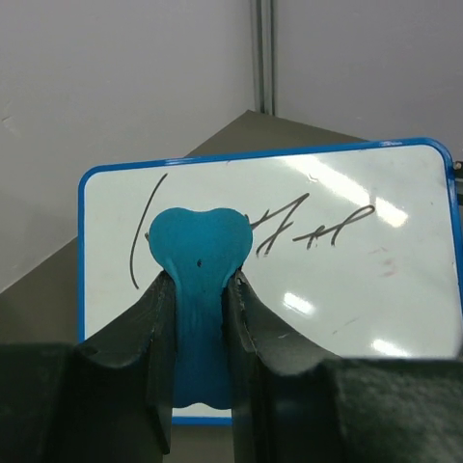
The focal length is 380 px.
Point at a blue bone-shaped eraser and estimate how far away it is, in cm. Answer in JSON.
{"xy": [200, 248], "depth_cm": 12.7}
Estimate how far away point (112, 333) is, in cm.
8.7
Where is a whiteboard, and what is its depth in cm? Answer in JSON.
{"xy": [365, 274], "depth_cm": 28.7}
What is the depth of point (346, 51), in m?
0.55
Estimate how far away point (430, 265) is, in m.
0.28
